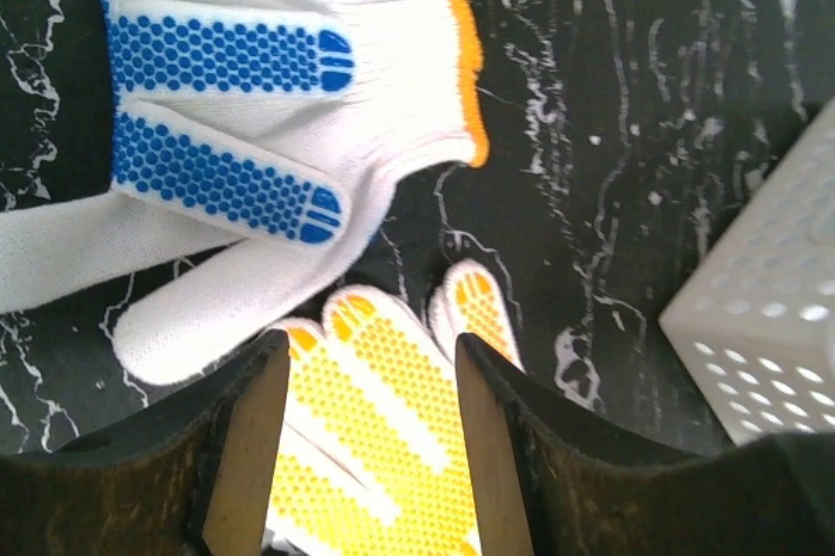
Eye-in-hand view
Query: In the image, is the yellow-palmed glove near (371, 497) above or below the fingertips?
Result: below
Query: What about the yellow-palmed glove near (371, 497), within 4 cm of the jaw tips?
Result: no
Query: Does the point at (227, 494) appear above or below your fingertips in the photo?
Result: below
